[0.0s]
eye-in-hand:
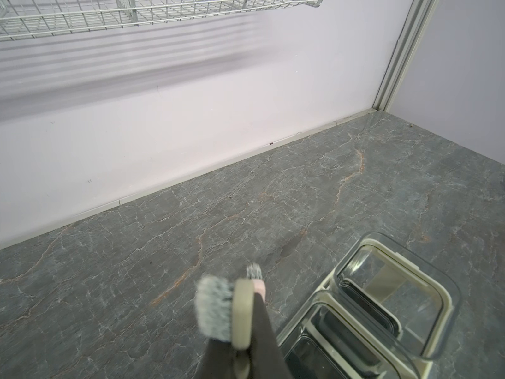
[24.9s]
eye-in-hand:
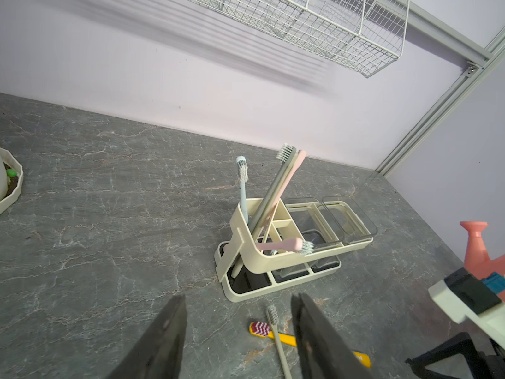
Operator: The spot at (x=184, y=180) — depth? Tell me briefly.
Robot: Roughly 41.4 cm from the viewpoint.
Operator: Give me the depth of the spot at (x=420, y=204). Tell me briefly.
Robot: Around 76.5 cm.
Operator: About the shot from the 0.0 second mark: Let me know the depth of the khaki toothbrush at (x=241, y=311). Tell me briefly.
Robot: 6.7 cm from the camera.
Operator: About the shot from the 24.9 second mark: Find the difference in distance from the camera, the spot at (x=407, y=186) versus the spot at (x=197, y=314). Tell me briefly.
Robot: 54.0 cm.
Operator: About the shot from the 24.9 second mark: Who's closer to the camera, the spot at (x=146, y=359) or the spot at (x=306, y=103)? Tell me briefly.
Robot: The spot at (x=146, y=359) is nearer.
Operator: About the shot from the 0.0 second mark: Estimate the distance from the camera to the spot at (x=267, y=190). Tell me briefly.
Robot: I'd say 40.8 cm.
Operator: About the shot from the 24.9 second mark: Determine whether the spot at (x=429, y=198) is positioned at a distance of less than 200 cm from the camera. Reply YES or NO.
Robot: YES
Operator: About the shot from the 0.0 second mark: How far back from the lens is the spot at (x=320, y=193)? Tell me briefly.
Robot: About 40.7 cm.
